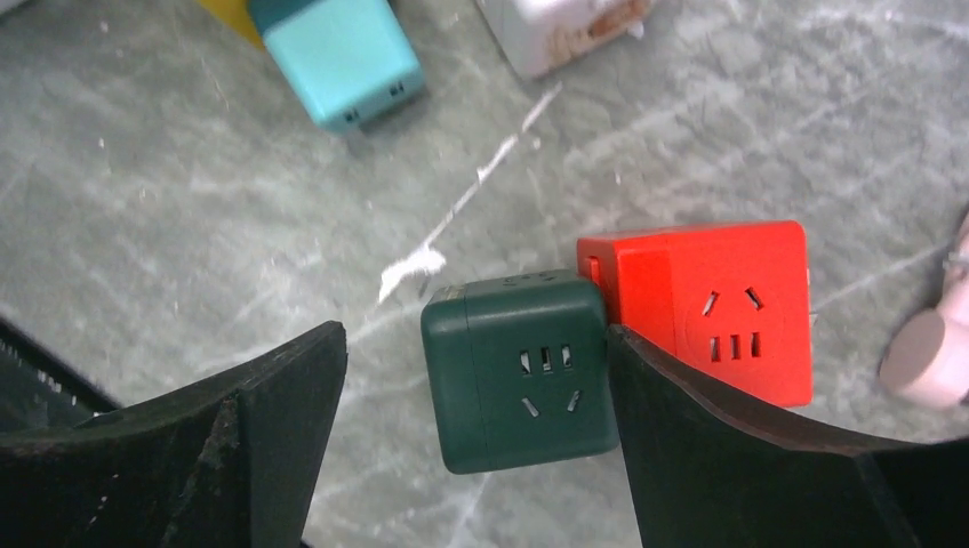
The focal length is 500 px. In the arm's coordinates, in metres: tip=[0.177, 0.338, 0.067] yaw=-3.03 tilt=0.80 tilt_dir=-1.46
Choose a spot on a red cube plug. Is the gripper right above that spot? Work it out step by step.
Red cube plug: pixel (701, 284)
Where the gripper would land: (474, 333)
Gap right in the image ≈ 0.068 m
Gap up in the image ≈ 0.015 m
Image right, in the arm's axes = (cos(yaw), sin(yaw)) = (cos(-3.03), sin(-3.03)) = (-0.994, -0.111)
Image up, in the arm's axes = (-sin(yaw), cos(yaw)) = (0.111, -0.994)
Move = gap right × image right + gap up × image up = 0.068 × (-0.994, -0.111) + 0.015 × (0.111, -0.994) = (-0.066, -0.022) m
Goal = tip + move = (0.177, 0.338) + (-0.066, -0.022) = (0.111, 0.316) m
Distance to move = √((-0.066)² + (-0.022)²) = 0.070 m
Lined up (within 0.02 m)? 0.070 ≥ 0.02, so no
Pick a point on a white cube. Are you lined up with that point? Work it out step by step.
White cube: pixel (546, 31)
Where the gripper would land: (474, 333)
Gap right in the image ≈ 0.023 m
Gap up in the image ≈ 0.093 m
Image right, in the arm's axes = (cos(yaw), sin(yaw)) = (cos(-3.03), sin(-3.03)) = (-0.994, -0.111)
Image up, in the arm's axes = (-sin(yaw), cos(yaw)) = (0.111, -0.994)
Move = gap right × image right + gap up × image up = 0.023 × (-0.994, -0.111) + 0.093 × (0.111, -0.994) = (-0.013, -0.095) m
Goal = tip + move = (0.177, 0.338) + (-0.013, -0.095) = (0.164, 0.243) m
Distance to move = √((-0.013)² + (-0.095)²) = 0.096 m
Lined up (within 0.02 m)? 0.096 ≥ 0.02, so no
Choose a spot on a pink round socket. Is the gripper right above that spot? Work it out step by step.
Pink round socket: pixel (923, 373)
Where the gripper would land: (474, 333)
Gap right in the image ≈ 0.168 m
Gap up in the image ≈ -0.023 m
Image right, in the arm's axes = (cos(yaw), sin(yaw)) = (cos(-3.03), sin(-3.03)) = (-0.994, -0.111)
Image up, in the arm's axes = (-sin(yaw), cos(yaw)) = (0.111, -0.994)
Move = gap right × image right + gap up × image up = 0.168 × (-0.994, -0.111) + (-0.023) × (0.111, -0.994) = (-0.170, 0.004) m
Goal = tip + move = (0.177, 0.338) + (-0.170, 0.004) = (0.007, 0.342) m
Distance to move = √((-0.170)² + 0.004²) = 0.170 m
Lined up (within 0.02 m)? 0.170 ≥ 0.02, so no
